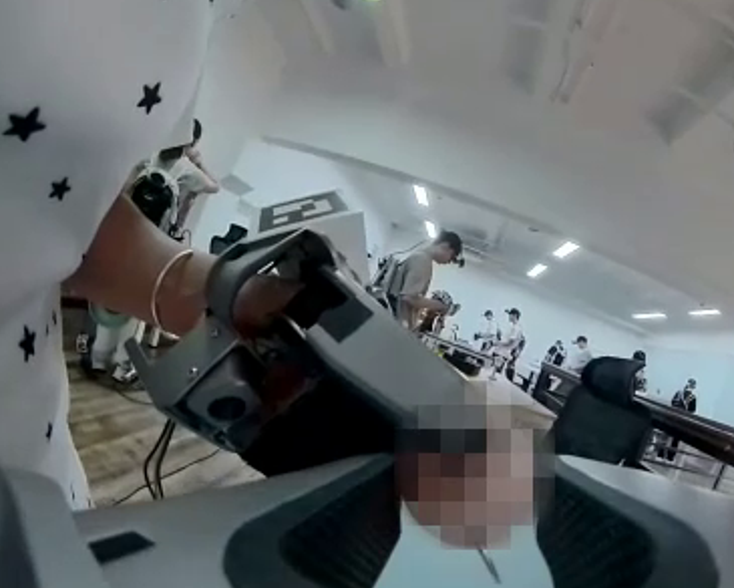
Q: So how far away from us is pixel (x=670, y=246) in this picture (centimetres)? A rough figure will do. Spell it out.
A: one hundred seventy-nine centimetres
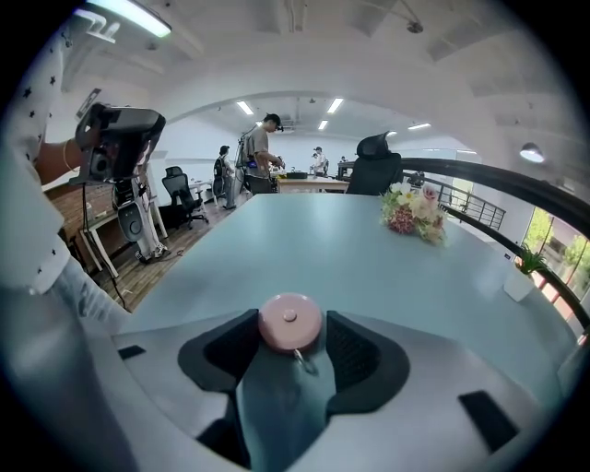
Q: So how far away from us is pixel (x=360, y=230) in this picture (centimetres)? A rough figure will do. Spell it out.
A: twenty-seven centimetres
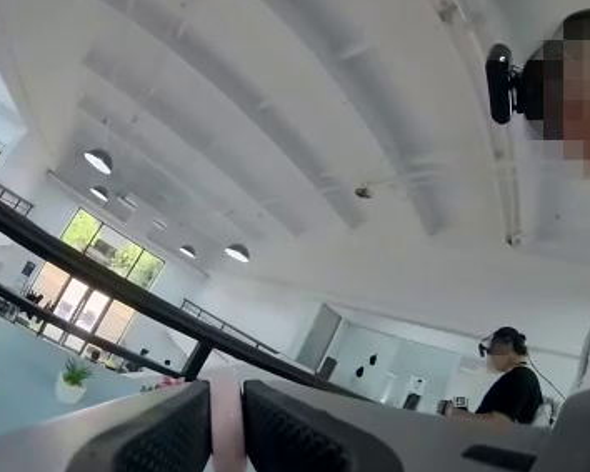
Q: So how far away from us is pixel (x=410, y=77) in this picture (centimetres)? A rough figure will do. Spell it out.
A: two hundred thirty centimetres
